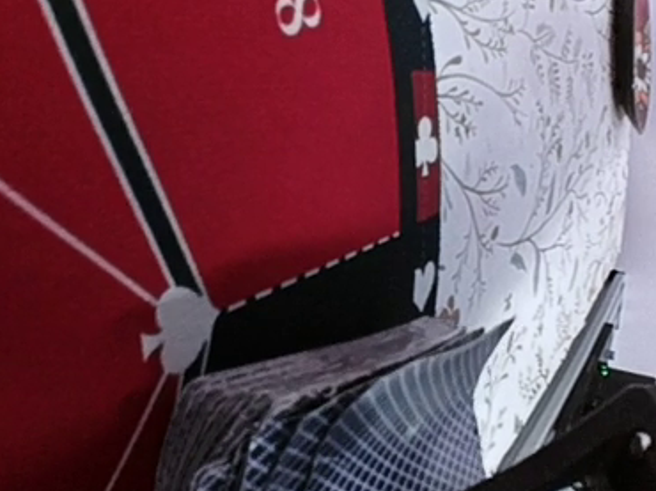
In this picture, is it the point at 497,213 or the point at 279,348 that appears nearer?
the point at 279,348

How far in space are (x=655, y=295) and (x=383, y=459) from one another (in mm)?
664

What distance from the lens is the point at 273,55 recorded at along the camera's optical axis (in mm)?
109

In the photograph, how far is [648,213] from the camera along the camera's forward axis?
0.64 m

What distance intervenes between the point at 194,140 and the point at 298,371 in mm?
48

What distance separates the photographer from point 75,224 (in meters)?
0.08

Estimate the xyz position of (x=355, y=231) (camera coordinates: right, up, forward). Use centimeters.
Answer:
(0.6, 0.3, 14.1)

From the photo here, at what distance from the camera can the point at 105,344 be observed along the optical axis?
0.284 ft

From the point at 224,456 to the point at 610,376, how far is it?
0.50m

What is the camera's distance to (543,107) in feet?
0.89

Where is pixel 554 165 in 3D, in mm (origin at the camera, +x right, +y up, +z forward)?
(120, 42, 303)

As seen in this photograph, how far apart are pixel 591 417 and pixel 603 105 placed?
1.136 feet

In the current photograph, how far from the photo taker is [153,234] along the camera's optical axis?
9.2 centimetres

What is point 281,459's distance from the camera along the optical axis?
98 millimetres

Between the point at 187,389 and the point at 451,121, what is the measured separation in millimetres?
122

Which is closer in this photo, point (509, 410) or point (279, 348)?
point (279, 348)

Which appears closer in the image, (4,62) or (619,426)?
(4,62)

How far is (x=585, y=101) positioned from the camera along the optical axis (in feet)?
1.17

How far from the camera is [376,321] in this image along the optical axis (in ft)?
0.51

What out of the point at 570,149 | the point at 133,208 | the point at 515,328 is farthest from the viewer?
the point at 570,149

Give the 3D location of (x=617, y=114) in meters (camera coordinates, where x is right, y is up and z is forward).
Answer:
(0.256, 0.116, 0.485)

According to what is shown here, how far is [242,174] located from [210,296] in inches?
0.88

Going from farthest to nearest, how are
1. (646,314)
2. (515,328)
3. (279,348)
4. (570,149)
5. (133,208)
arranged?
1. (646,314)
2. (570,149)
3. (515,328)
4. (279,348)
5. (133,208)
